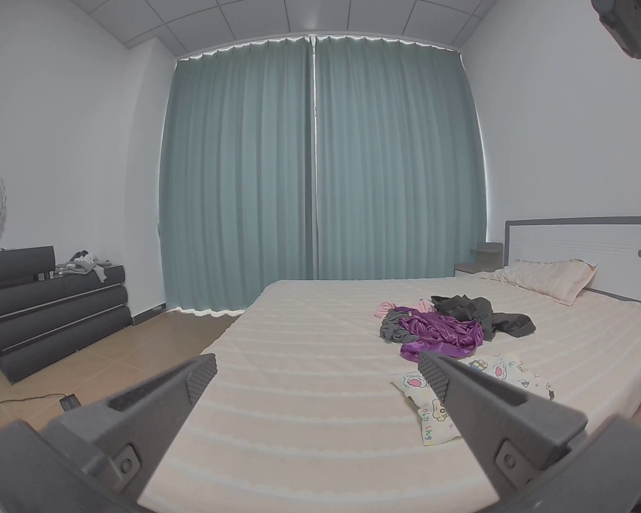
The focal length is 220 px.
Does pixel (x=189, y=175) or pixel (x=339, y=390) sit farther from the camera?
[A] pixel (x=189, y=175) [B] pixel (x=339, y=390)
[A] pixel (x=189, y=175)
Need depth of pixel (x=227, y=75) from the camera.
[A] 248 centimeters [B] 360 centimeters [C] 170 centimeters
[C] 170 centimeters
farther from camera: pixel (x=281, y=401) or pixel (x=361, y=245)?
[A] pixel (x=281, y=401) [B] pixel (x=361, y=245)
[B] pixel (x=361, y=245)
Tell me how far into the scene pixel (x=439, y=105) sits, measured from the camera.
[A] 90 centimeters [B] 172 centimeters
[B] 172 centimeters
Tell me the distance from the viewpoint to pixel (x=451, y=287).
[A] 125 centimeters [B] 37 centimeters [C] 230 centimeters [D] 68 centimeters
[A] 125 centimeters
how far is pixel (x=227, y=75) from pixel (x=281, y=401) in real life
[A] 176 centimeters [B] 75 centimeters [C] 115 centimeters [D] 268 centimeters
[D] 268 centimeters
